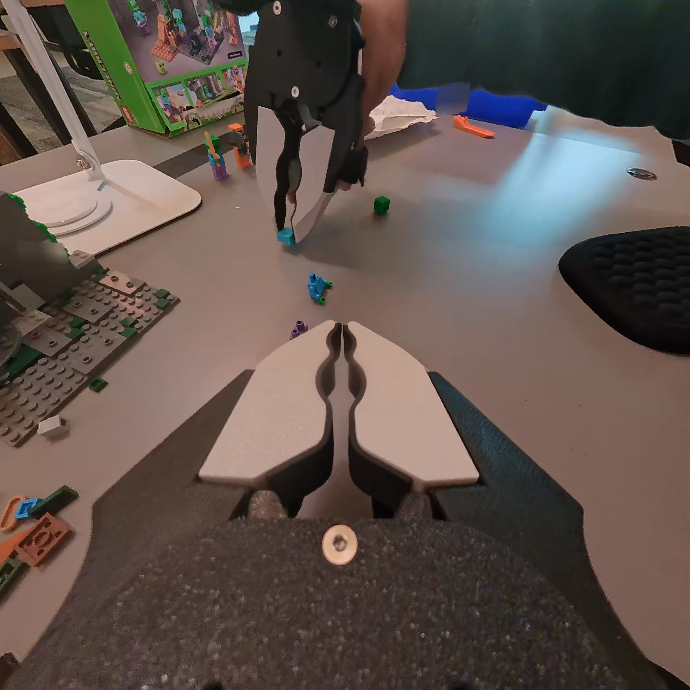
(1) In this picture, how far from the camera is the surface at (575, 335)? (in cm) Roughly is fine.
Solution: about 22 cm
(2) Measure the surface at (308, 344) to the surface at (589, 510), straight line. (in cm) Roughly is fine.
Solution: about 17 cm
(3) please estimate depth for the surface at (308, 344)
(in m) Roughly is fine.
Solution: about 0.11 m
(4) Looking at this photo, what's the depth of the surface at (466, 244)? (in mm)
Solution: about 289 mm
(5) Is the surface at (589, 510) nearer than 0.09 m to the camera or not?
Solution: nope
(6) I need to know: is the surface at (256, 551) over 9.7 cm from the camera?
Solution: nope
